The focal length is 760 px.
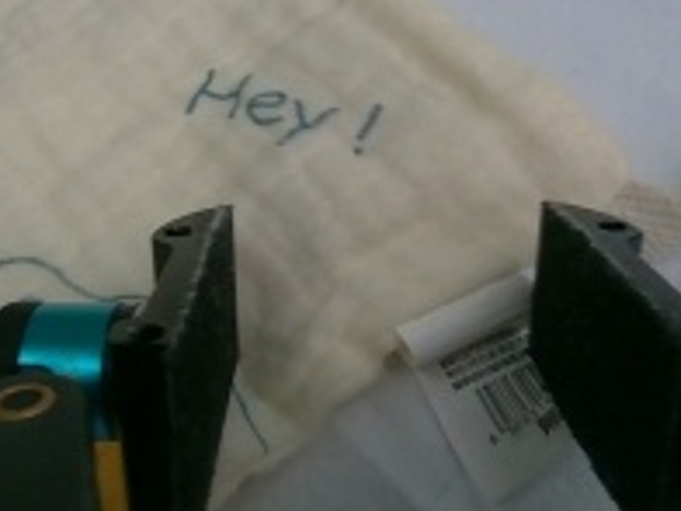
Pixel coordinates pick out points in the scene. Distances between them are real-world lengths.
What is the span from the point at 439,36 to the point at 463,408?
66 mm

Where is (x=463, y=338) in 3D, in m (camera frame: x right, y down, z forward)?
(0.016, 0.011, 0.097)

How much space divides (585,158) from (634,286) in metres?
0.035

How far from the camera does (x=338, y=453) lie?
0.107 m

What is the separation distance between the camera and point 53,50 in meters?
0.133

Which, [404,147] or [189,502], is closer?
[189,502]

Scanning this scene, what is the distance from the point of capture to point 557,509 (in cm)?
10.4

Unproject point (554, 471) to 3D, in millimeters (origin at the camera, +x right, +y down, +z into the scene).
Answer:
(28, 28, 101)

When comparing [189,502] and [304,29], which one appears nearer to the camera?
[189,502]

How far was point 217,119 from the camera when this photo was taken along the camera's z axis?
0.126 meters

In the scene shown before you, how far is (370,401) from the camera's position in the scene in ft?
0.357

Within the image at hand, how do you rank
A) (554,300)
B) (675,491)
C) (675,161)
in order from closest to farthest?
1. (675,491)
2. (554,300)
3. (675,161)

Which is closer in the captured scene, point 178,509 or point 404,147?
point 178,509

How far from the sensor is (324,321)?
0.098 m

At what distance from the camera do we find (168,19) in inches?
5.29

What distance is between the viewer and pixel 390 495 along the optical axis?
105 millimetres

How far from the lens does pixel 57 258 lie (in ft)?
0.379

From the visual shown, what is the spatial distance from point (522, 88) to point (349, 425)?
0.201 ft

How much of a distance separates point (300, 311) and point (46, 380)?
0.038 meters

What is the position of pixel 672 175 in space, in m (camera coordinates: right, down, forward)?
(0.052, -0.013, 0.119)

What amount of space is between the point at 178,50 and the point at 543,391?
84 millimetres

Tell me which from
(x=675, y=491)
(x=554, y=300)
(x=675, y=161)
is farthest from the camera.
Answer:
(x=675, y=161)

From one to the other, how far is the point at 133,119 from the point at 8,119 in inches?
0.88
